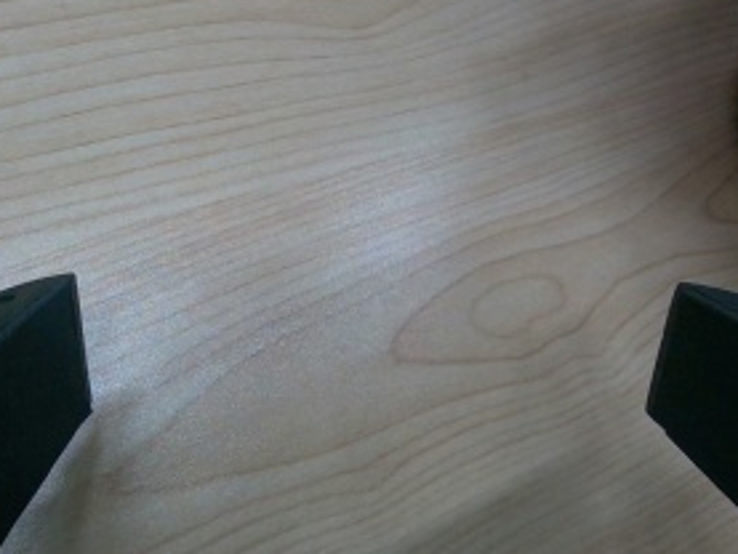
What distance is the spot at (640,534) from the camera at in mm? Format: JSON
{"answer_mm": 108}
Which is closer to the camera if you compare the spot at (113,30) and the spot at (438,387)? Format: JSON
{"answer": "spot at (438,387)"}
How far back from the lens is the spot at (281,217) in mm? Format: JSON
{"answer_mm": 127}
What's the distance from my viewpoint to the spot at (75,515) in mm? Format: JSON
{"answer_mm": 88}
